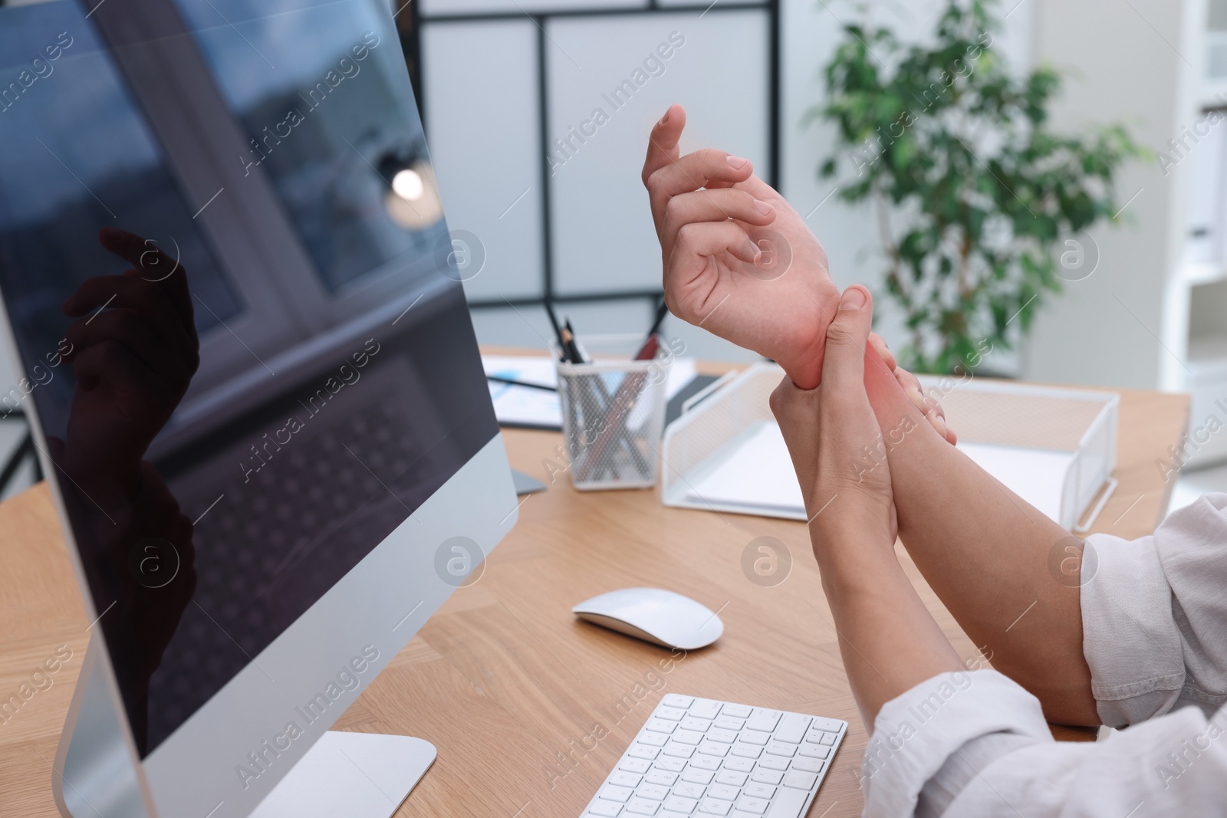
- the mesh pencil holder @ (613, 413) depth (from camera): 971 mm
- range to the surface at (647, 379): 964 mm
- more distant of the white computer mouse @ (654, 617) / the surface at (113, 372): the white computer mouse @ (654, 617)
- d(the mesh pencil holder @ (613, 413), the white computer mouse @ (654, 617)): 233 mm
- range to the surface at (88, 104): 539 mm
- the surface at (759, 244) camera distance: 795 mm
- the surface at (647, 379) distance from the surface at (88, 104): 490 mm
